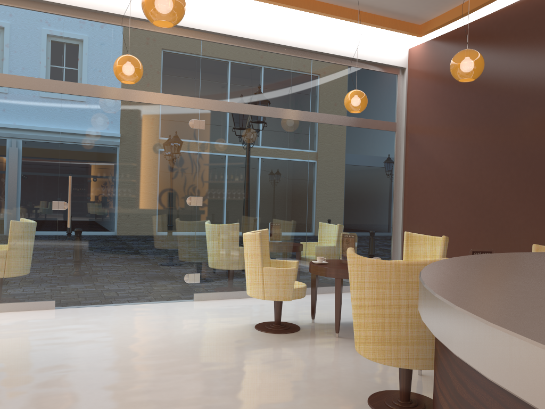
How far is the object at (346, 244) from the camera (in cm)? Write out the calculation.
Endpoints: (345, 232), (345, 260)
Real size ≈ 29.9 cm
Apparent size = 260 − 232 = 28 px
Focal length ≈ 470 px
Distance from the camera = focal length × real size ÷ apparent size = 470 × 29.9 ÷ 28 = 501.9 cm
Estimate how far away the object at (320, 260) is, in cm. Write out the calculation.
Endpoints: (311, 261), (327, 262)
Real size ≈ 17.3 cm
Apparent size = √((327 − 311)² + (262 − 261)²) = 16 px
Distance from the camera = focal length × real size ÷ apparent size = 470 × 17.3 ÷ 16 = 508.2 cm
